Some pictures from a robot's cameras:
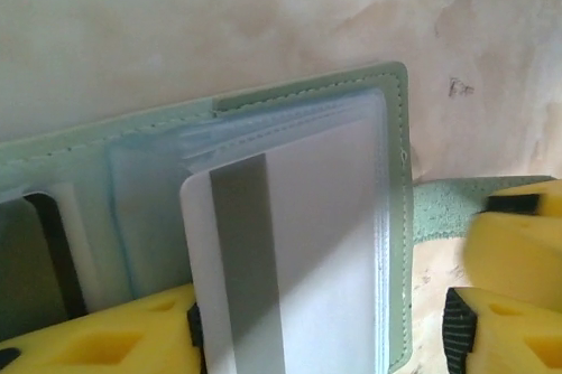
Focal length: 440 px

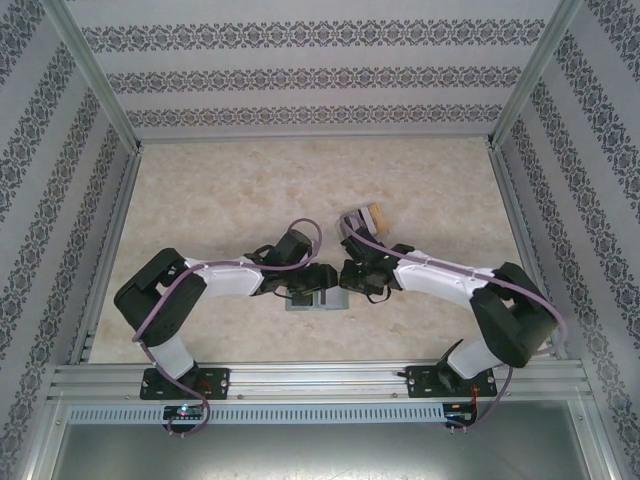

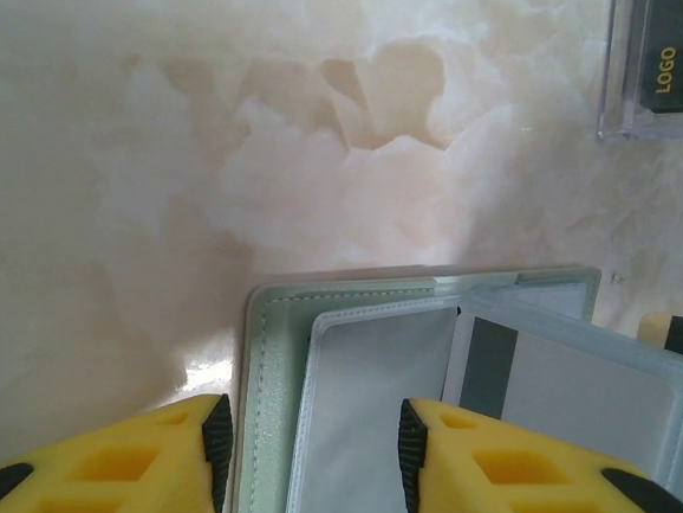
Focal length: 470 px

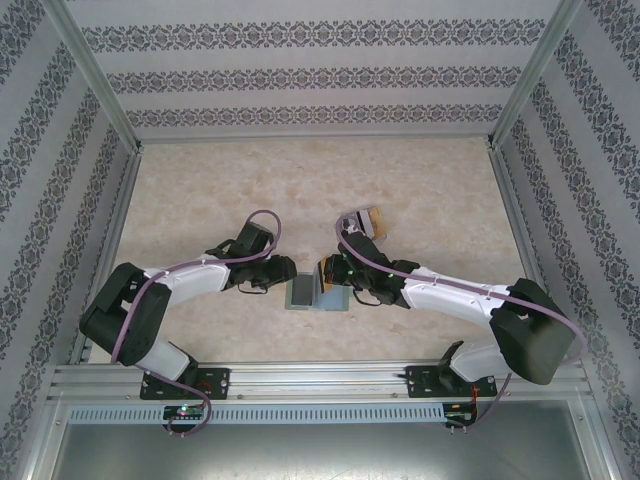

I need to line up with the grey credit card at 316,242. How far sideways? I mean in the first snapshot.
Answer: 0.4 cm left
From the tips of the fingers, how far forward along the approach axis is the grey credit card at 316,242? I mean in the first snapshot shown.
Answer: 1.1 cm
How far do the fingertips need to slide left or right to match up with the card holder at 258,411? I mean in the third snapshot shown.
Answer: 1.4 cm left
